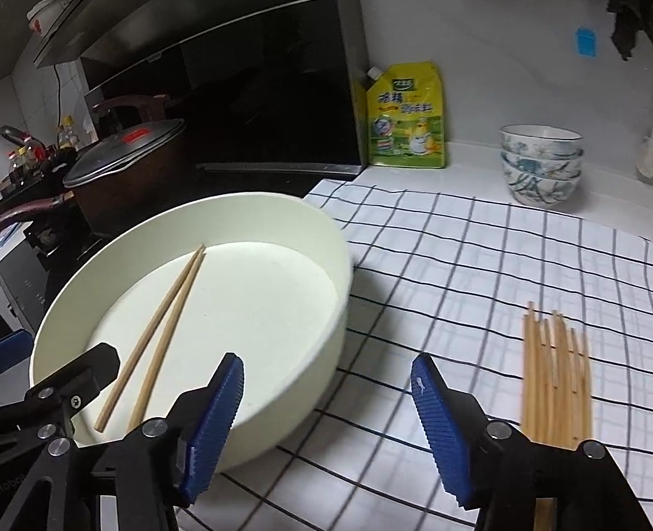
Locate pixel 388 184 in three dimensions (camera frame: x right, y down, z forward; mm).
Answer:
(88, -114, 471)

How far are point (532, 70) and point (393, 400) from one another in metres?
0.486

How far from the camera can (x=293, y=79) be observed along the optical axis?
497 mm

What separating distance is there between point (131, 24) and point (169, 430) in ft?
2.845

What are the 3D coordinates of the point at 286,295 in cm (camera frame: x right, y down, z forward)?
(-3.5, 2.7, 29.9)

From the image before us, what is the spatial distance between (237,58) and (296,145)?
19.8 centimetres

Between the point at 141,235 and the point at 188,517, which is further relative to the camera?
the point at 141,235

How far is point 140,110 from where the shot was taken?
0.405m

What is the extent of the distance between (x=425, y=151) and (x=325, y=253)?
1.037 feet

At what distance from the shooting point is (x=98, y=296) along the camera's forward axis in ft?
1.023

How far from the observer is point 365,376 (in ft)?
0.818

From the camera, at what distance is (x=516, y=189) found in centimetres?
39.0

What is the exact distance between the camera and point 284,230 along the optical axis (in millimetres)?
344

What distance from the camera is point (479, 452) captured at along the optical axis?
2.63 inches

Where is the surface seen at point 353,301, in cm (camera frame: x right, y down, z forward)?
(2.5, 3.3, 31.5)

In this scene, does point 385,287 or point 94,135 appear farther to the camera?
point 94,135

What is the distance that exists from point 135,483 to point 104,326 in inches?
12.49

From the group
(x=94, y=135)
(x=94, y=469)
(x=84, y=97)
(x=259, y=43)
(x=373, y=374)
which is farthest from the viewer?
(x=94, y=135)

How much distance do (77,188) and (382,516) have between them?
0.468 metres

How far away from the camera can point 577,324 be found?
0.244 m

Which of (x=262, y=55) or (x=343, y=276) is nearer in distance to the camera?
(x=343, y=276)

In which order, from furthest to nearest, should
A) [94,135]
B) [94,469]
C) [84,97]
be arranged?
1. [94,135]
2. [84,97]
3. [94,469]

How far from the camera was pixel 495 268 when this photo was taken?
0.318m
